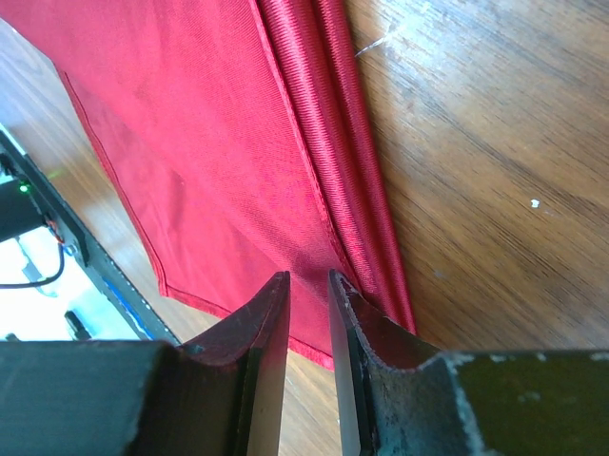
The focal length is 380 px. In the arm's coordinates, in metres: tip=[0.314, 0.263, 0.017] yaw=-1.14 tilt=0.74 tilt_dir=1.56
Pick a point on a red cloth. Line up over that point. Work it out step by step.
Red cloth: at (221, 109)
Spot straight below the gripper: (316, 272)
Gap right in the picture ≈ -0.050 m
Gap up in the picture ≈ 0.057 m
Picture right, in the arm's axes = (cos(yaw), sin(yaw)) = (cos(-1.14), sin(-1.14)) = (0.418, -0.909)
Picture up, in the arm's axes = (-sin(yaw), cos(yaw)) = (0.909, 0.418)
Move = gap right × picture right + gap up × picture up = -0.050 × (0.418, -0.909) + 0.057 × (0.909, 0.418) = (0.031, 0.069) m
Goal = tip + move = (0.314, 0.263) + (0.031, 0.069) = (0.345, 0.332) m
Distance to move = √(0.031² + 0.069²) = 0.076 m
Already lined up (within 0.02 m)? 0.076 ≥ 0.02, so no
